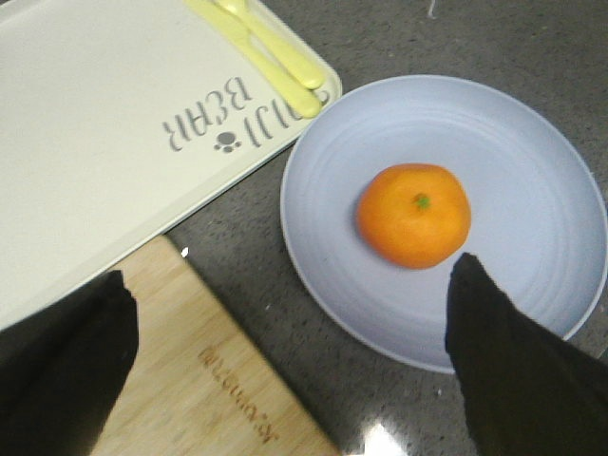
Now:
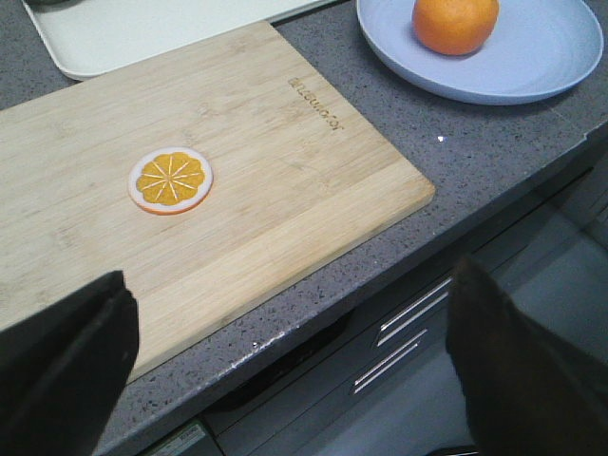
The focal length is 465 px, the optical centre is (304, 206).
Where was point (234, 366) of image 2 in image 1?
out of view
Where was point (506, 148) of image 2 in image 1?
hidden
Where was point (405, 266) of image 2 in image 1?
out of view
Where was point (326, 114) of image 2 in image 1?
[253, 413]
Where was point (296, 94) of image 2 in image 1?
[211, 380]
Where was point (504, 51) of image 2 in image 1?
[479, 236]
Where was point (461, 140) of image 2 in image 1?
[430, 415]
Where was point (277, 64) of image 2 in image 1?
[183, 320]
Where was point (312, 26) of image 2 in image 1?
[227, 215]
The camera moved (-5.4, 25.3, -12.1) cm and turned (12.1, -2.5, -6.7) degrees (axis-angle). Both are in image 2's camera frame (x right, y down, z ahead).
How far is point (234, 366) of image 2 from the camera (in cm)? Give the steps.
Same point in image 1: out of view, so can't triangulate
Depth by eye ≈ 27.0 cm
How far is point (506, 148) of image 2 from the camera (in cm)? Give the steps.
Same point in image 1: hidden, so can't triangulate
Depth by eye ≈ 37.3 cm
